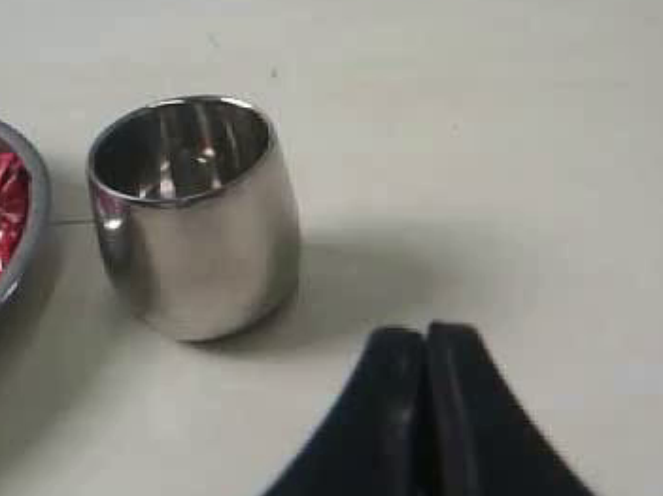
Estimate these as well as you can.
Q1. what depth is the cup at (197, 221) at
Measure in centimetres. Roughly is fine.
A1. 32 centimetres

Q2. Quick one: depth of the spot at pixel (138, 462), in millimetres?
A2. 339 millimetres

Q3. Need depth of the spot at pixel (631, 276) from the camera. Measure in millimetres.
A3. 376 millimetres

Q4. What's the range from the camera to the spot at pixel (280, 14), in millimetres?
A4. 579 millimetres

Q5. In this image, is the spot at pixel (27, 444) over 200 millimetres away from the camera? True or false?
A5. true

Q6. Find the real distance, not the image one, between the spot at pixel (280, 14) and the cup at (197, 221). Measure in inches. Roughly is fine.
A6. 11 inches

